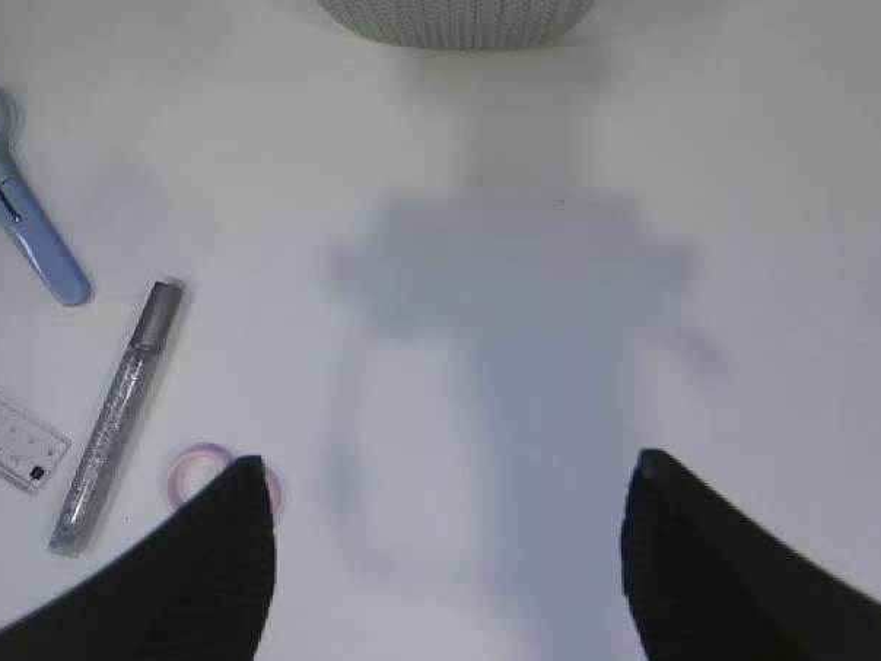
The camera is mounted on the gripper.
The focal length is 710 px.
Prompt: remaining end effector advance to the silver glue? Roughly is fine.
Response: 19 centimeters

Prompt: what sideways move puts the gripper in line with the silver glue? Roughly is fine.
Response: left 15 centimeters

